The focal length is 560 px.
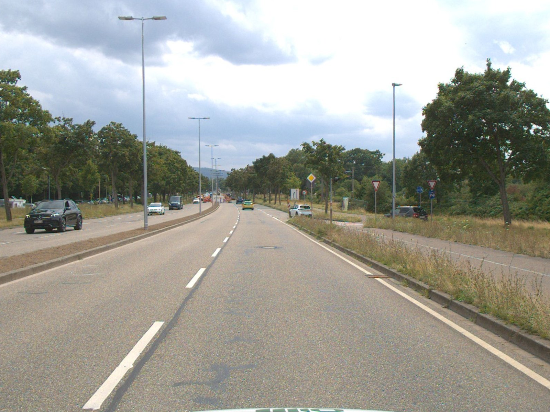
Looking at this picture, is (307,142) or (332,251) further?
(307,142)

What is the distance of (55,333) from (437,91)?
40830mm

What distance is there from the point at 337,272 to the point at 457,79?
106 ft

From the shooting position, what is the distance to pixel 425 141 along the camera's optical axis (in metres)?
43.6

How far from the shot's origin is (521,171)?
132 ft

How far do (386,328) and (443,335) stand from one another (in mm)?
727

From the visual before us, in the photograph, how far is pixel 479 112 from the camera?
122 feet

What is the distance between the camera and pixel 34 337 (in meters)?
6.24

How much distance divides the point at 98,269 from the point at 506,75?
34.0 metres

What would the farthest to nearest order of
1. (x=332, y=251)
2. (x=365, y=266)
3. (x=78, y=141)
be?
(x=78, y=141) → (x=332, y=251) → (x=365, y=266)

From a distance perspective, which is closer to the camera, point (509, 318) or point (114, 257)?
point (509, 318)

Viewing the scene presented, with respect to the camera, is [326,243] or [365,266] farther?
[326,243]

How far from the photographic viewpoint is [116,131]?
253ft

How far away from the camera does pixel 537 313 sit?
630 centimetres

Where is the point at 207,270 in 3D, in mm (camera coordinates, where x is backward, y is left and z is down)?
(-12674, 1550, 1414)

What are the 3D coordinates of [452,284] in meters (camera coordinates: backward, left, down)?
(-9.10, -2.90, 1.22)

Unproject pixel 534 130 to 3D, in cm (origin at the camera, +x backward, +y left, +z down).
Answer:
(-4093, -1904, -530)

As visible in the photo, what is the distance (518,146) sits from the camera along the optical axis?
127ft

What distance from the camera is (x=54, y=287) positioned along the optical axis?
9.83 metres

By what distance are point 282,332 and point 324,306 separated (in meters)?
1.84

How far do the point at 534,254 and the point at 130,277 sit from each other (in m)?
10.0

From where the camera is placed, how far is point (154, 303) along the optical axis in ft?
27.8

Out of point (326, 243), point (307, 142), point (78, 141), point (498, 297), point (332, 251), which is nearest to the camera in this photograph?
point (498, 297)
